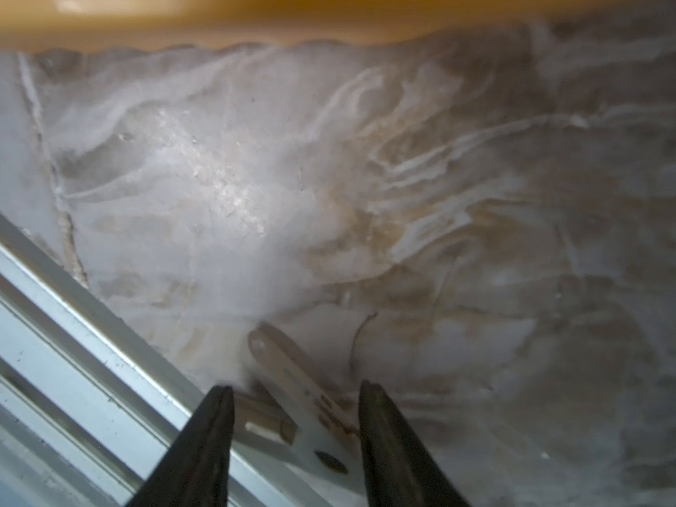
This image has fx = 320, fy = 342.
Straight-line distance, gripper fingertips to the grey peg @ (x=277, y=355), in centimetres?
1.4 cm.
